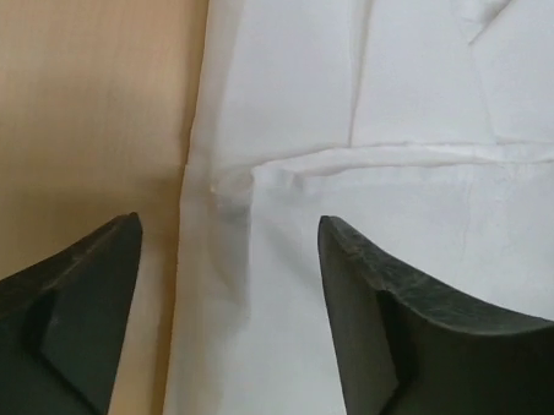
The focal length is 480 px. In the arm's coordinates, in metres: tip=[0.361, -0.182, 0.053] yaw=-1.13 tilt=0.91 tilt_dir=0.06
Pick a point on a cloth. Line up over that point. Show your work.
Cloth: at (417, 28)
Spot straight below the gripper: (187, 208)
Offset right in the image ≈ 0.105 m
Offset up in the image ≈ 0.077 m
Image right, in the arm's axes = (cos(yaw), sin(yaw)) = (cos(-1.13), sin(-1.13)) = (0.427, -0.904)
Image up, in the arm's axes = (-sin(yaw), cos(yaw)) = (0.904, 0.427)
Move = offset right * image right + offset up * image up = 0.105 * (0.427, -0.904) + 0.077 * (0.904, 0.427) = (0.114, -0.062) m
Goal = tip + move = (0.361, -0.182) + (0.114, -0.062) = (0.475, -0.244) m
Length of the move = sqrt(0.114^2 + (-0.062)^2) = 0.130 m
Lined up before moving (within 0.02 m)? 0.130 >= 0.02, so no
